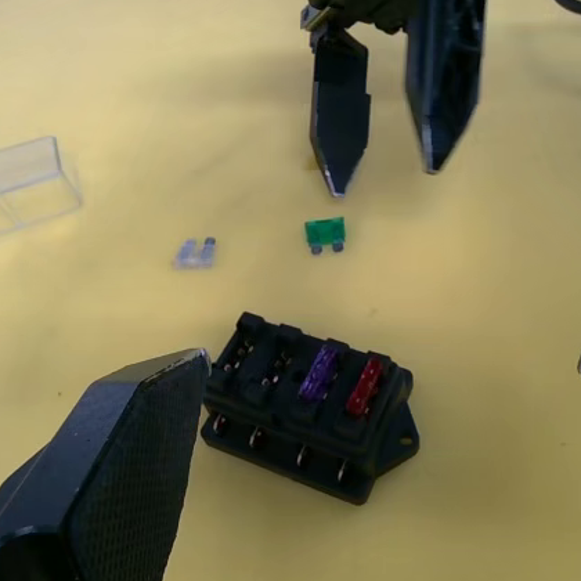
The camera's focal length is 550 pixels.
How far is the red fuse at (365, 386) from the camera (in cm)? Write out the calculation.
True size: about 2.0 cm
Edge pixels: (352, 415), (379, 360)
Size in the image = sqrt((379 - 352)^2 + (415 - 360)^2) = 61 px
Depth = focal length * true size / size in the image = 550 * 2.0 / 61 = 18.0 cm
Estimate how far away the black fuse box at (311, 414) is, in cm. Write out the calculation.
True size: about 4.8 cm
Edge pixels: (288, 476), (340, 342)
Size in the image = sqrt((340 - 288)^2 + (476 - 342)^2) = 144 px
Depth = focal length * true size / size in the image = 550 * 4.8 / 144 = 18.3 cm
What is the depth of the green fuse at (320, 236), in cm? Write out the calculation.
True size: about 1.7 cm
Edge pixels: (307, 238), (344, 233)
Size in the image = sqrt((344 - 307)^2 + (238 - 233)^2) = 37 px
Depth = focal length * true size / size in the image = 550 * 1.7 / 37 = 25.3 cm
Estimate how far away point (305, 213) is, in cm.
26.6
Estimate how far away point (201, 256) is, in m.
0.252
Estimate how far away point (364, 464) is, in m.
0.174
